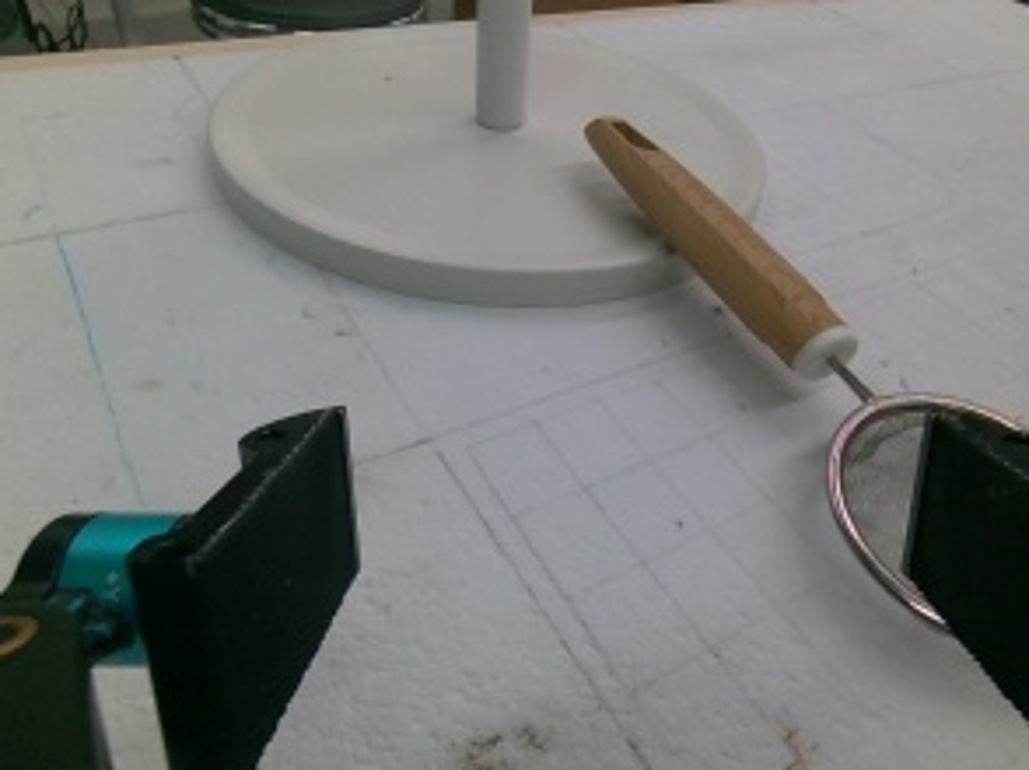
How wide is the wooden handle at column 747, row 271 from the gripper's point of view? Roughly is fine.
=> around 0.02 metres
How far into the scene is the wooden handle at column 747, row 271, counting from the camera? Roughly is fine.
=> around 0.21 metres
